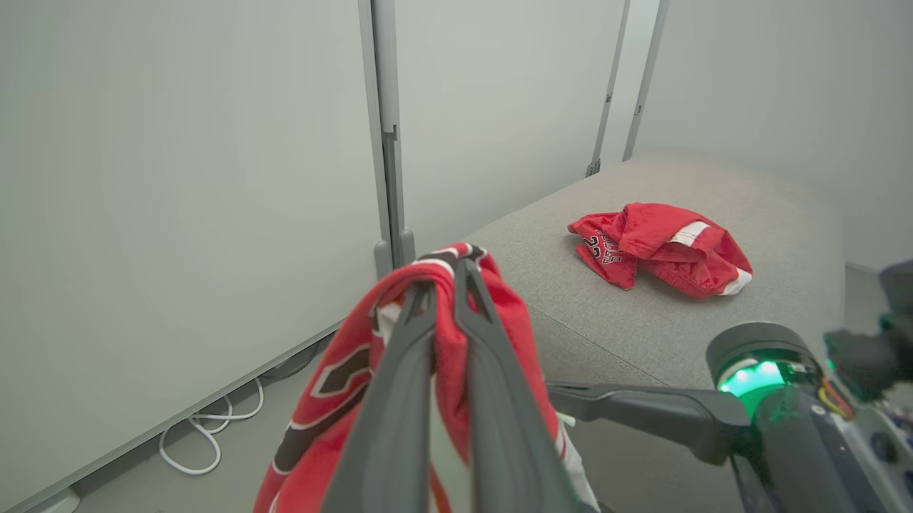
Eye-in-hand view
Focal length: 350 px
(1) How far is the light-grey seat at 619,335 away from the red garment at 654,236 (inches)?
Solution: 5.4 inches or so.
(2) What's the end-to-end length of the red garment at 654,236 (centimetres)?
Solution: around 22.0 centimetres
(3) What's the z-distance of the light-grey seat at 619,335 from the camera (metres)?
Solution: 0.421 metres from the camera.
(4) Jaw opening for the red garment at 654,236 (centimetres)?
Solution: Around 9.6 centimetres across.
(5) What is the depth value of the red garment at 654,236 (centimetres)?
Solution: Estimated at 44.3 centimetres.
